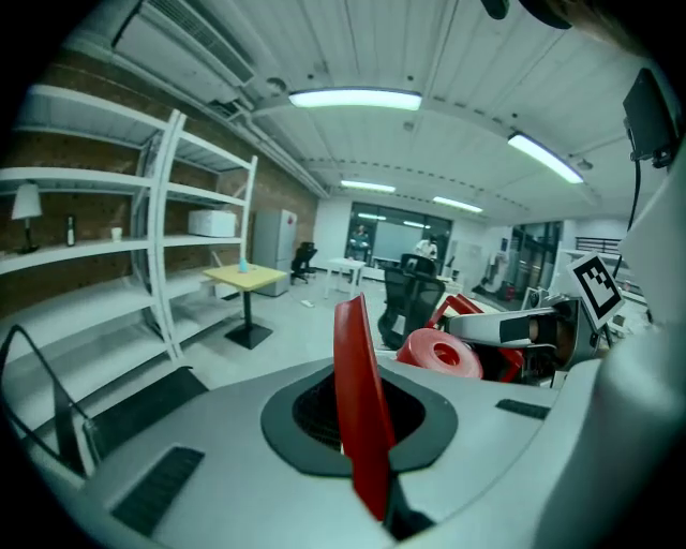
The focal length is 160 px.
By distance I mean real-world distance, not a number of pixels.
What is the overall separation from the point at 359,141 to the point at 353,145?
0.659 feet

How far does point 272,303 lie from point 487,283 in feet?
20.595

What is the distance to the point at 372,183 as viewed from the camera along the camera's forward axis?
3.353 metres

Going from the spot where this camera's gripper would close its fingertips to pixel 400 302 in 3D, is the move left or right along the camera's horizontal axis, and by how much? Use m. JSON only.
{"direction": "right", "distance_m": 0.408}

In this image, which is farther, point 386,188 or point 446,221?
point 446,221

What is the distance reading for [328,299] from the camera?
3088 millimetres

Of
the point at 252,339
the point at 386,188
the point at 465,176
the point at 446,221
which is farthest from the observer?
the point at 446,221

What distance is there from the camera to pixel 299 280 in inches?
154.67

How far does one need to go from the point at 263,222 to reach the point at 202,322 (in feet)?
5.939

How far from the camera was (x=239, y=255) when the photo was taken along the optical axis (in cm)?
238.2

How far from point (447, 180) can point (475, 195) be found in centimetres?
74.8

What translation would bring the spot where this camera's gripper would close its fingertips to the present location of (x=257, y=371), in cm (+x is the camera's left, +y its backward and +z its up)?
(79.7, -105.4, -77.5)

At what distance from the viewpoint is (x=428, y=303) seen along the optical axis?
3.681 feet

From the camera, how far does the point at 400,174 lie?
118.57 inches

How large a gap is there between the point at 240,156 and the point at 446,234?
585.7 cm

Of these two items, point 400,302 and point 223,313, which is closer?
point 400,302

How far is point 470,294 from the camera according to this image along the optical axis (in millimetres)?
4594

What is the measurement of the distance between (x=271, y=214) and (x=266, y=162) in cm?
110.3

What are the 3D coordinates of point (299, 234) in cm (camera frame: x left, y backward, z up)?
(140.7, -437.4, 116.9)

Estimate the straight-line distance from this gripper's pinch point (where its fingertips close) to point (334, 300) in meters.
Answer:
3.008

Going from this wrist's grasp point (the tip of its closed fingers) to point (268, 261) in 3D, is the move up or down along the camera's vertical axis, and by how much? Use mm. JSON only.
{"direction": "up", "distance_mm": 300}

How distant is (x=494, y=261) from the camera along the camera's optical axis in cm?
434.2

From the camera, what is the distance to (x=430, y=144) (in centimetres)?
193.1

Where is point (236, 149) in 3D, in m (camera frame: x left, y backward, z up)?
(1.648, -1.713, 1.841)

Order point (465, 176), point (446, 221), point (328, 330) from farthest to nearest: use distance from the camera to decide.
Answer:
point (446, 221)
point (465, 176)
point (328, 330)

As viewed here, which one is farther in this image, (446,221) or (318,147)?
(446,221)

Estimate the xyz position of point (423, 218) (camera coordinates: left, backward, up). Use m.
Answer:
(-2.504, -5.000, 1.937)
